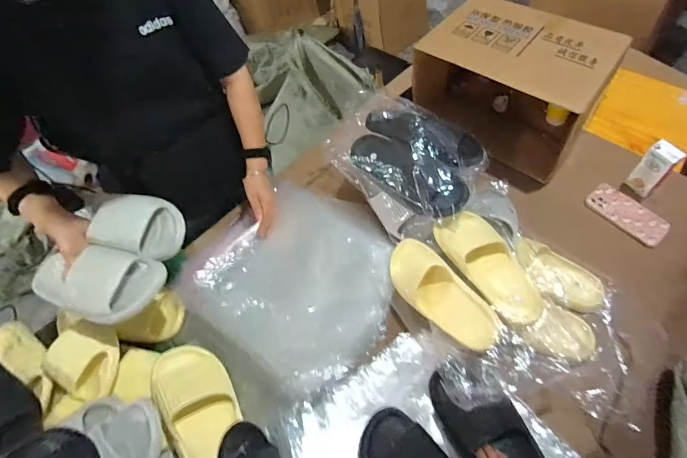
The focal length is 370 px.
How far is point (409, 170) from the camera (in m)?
0.714
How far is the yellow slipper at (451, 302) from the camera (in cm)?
68.5
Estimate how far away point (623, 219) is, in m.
0.809
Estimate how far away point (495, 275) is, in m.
0.638
